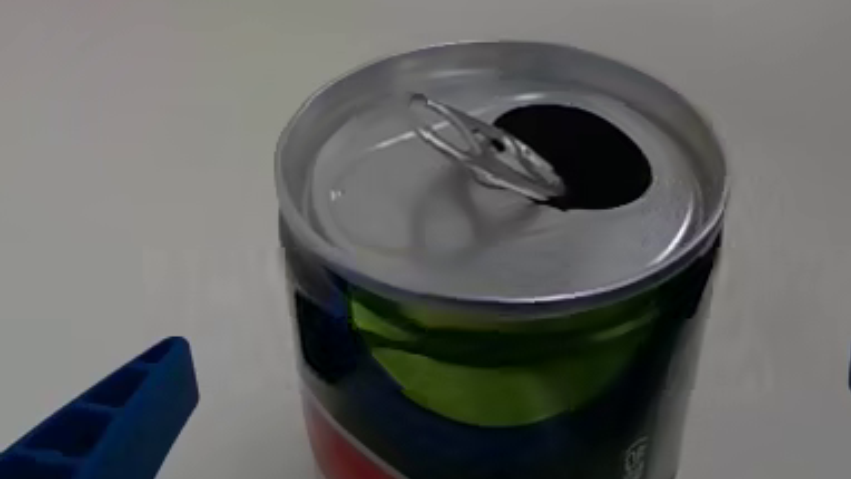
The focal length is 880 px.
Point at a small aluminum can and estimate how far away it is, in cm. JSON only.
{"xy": [502, 404], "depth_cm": 9.1}
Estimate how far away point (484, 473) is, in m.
0.096
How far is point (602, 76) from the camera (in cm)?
12.5
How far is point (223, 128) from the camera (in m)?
0.287
